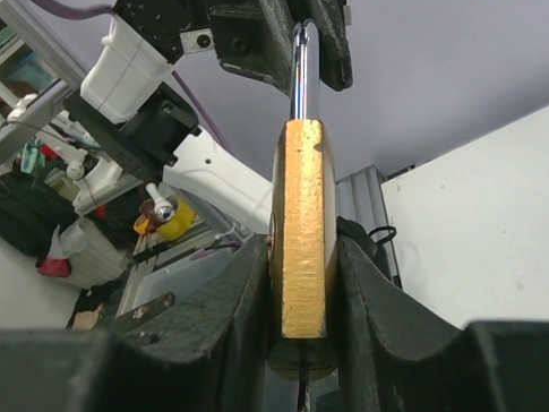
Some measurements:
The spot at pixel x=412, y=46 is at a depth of 27.9 inches.
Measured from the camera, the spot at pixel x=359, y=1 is 26.3 inches away.
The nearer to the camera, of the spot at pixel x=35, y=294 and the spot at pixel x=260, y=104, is the spot at pixel x=260, y=104.
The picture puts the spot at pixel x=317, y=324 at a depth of 3.9 inches.
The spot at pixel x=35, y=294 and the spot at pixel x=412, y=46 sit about 98.0 inches from each other.
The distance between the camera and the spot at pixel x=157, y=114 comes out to 21.2 inches.
